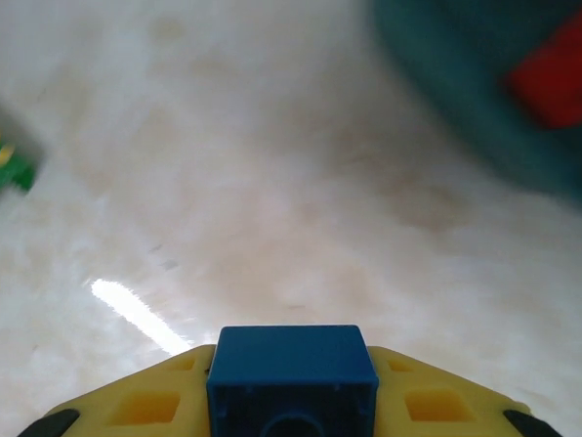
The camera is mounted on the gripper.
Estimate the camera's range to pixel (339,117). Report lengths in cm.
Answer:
18.1 cm
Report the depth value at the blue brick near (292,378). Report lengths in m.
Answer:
0.068 m
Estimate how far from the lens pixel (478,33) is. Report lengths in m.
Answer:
0.175 m
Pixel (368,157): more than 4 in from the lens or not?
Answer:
yes
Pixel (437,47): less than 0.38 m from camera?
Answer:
yes
